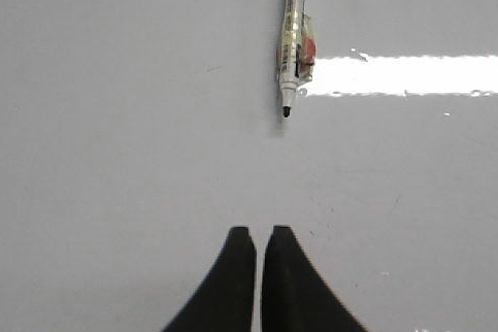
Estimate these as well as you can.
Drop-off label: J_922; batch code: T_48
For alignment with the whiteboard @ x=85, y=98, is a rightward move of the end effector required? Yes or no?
No.

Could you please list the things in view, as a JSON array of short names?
["pen-like object", "small clear and red item", "pale grey surface", "bright strip of reflected light", "two gripper fingers"]

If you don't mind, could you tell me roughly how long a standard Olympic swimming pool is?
A standard Olympic swimming pool is 50 metres long.

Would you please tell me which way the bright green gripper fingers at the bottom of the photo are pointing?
They're black, and point upwards.

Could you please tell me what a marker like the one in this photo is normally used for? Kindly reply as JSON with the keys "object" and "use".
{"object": "marker", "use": "writing or drawing"}

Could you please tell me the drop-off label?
The drop-off label is J_922.

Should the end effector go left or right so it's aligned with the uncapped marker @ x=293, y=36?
right

